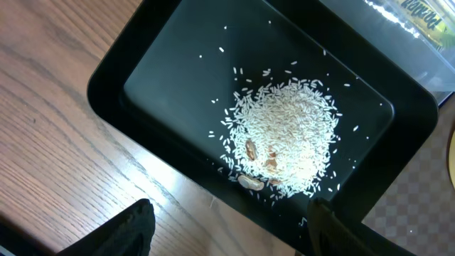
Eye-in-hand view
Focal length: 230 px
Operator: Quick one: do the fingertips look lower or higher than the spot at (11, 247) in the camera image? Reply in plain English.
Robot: The fingertips are higher in the camera image.
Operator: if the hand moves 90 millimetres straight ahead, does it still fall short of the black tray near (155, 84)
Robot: Yes.
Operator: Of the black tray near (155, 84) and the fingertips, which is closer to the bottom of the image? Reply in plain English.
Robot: The fingertips are closer to the bottom edge than the black tray near (155, 84).
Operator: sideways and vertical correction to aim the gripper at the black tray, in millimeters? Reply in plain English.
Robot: About 73 millimetres to the left and 10 millimetres up.
